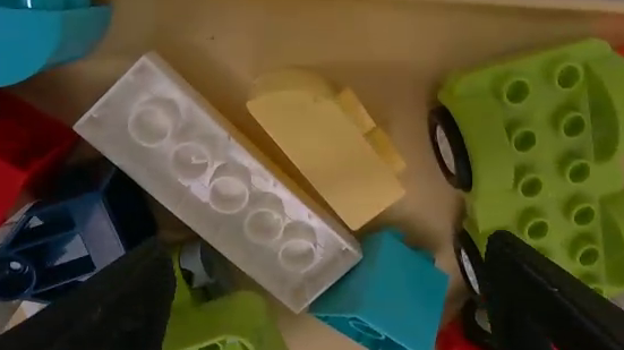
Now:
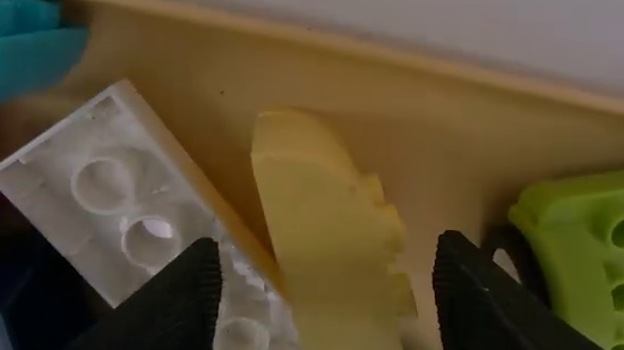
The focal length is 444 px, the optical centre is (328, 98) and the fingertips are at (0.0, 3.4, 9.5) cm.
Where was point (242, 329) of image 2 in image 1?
[265, 217]
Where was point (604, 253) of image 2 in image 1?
[503, 110]
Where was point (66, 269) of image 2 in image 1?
[135, 187]
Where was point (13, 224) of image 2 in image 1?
[88, 156]
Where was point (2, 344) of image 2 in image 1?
[102, 213]
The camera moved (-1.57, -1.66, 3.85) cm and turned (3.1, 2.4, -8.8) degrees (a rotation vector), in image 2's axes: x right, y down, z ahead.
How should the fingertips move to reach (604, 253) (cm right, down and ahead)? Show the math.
Same point in image 1: (503, 110)
Lens distortion: small
Corrected for the turn = (503, 110) rotated by (-3.1, -2.4, 8.8) degrees = (477, 159)
Parallax in x = 477 - 604 = -127 px
Pixels from centre = 477 - 328 = 149 px
Depth = (focal length * move right - pixels from centre * move ahead) / parallax = (444 * (-1.57) - 149 * 3.85) / (-127) = (-697.08 - 573.65) / (-127) = -1270.73 / (-127) = 10.0 cm
Right of the camera = (x - centre x) * depth / focal length = (604 - 328) * 10.0 / 444 = 6.2 cm
Down from the camera = (y - centre y) * depth / focal length = (253 - 98) * 10.0 / 444 = 3.5 cm
Offset = (right, down, depth) - fingertips = (6.2, 3.5, 10.0) - (0.0, 3.4, 9.5) = (6.2, 0.1, 0.5) cm
Between the fingers? no
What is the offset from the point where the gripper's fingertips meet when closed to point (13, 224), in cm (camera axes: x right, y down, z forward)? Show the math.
Same point in image 1: (88, 156)
Lens distortion: small
Corrected for the turn = (88, 156) rotated by (-3.1, -2.4, 8.8) degrees = (54, 142)
Parallax in y = 142 - 224 = -82 px
Pixels from centre = 142 - 98 = 44 px
Depth = (focal length * move down - pixels from centre * move ahead) / parallax = (444 * (-1.66) - 44 * 3.85) / (-82) = (-737.04 - 169.4) / (-82) = -906.44 / (-82) = 11.1 cm
Right of the camera = (x - centre x) * depth / focal length = (13 - 328) * 11.1 / 444 = -7.9 cm
Down from the camera = (y - centre y) * depth / focal length = (224 - 98) * 11.1 / 444 = 3.1 cm
Offset = (right, down, depth) - fingertips = (-7.9, 3.1, 11.1) - (0.0, 3.4, 9.5) = (-7.9, -0.3, 1.6) cm
Between the fingers? no
